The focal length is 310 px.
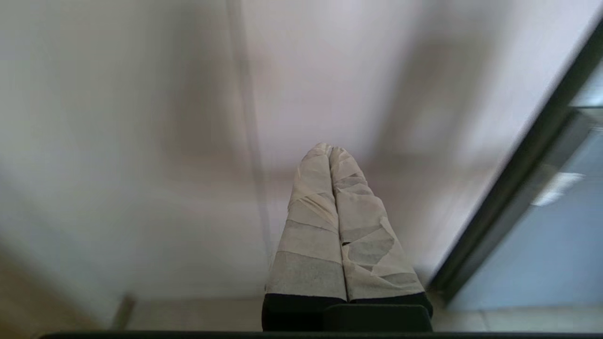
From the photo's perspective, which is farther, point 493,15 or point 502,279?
point 502,279

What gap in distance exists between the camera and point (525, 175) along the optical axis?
0.653 m

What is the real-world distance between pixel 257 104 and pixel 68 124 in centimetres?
32.7

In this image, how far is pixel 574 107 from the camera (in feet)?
1.769

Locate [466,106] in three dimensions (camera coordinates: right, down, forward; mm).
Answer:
(293, -120, 546)

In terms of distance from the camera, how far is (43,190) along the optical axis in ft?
2.037

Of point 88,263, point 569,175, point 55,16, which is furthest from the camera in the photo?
point 88,263

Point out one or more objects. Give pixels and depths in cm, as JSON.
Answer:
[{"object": "pale cabinet door", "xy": [141, 141], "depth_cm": 55.5}]

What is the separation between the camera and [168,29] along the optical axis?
0.423 metres

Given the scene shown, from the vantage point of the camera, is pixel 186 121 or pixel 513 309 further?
pixel 513 309

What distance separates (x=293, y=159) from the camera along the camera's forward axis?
1.997 feet

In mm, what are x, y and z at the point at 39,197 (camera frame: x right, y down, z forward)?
(-550, 52, 632)

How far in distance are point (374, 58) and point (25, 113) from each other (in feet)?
1.878

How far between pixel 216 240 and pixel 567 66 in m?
0.810

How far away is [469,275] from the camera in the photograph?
872mm

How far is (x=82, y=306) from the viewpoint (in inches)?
29.75

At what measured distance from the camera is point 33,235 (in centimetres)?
61.4

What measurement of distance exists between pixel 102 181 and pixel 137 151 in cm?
12.1
